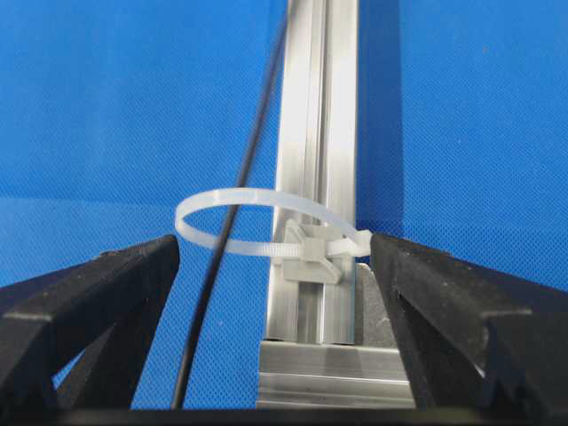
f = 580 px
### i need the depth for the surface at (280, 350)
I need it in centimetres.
approximately 19.0 cm

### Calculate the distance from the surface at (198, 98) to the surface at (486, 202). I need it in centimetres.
approximately 13.5 cm

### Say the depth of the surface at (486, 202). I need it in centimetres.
approximately 24.2 cm

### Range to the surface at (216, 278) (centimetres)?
approximately 22.8 cm

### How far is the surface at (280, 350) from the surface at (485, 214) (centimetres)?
approximately 10.9 cm

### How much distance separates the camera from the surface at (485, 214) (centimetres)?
approximately 24.0 cm

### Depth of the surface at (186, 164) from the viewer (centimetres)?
approximately 25.1 cm

